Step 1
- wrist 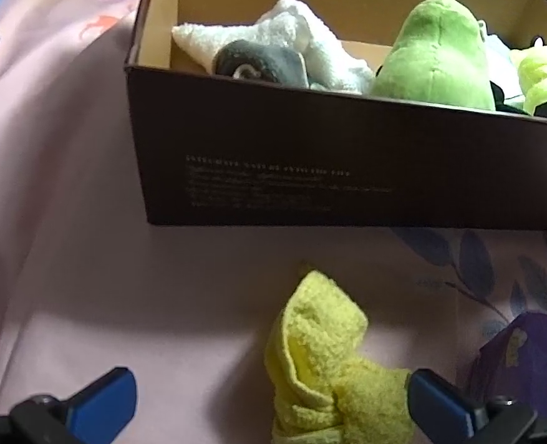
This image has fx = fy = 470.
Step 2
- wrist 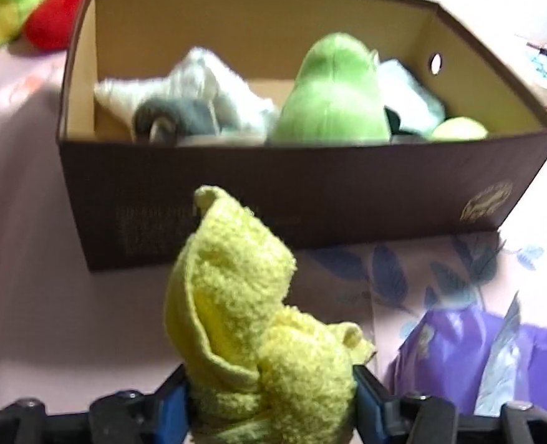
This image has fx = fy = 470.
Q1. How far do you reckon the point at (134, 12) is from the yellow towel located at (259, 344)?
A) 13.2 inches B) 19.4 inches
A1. A)

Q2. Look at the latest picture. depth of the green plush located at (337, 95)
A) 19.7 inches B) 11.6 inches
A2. B)

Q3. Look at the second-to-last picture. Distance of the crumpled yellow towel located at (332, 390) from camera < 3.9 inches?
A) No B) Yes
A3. A)

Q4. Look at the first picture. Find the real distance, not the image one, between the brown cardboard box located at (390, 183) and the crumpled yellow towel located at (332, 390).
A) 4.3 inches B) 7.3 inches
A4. A)

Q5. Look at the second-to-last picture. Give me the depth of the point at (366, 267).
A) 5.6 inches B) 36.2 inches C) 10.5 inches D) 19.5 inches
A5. C)

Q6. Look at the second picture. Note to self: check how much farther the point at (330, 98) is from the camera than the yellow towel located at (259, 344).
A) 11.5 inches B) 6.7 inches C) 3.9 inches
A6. B)

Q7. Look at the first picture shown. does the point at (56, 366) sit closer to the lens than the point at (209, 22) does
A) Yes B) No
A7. A)

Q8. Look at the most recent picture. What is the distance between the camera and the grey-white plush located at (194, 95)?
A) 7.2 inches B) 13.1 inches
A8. B)

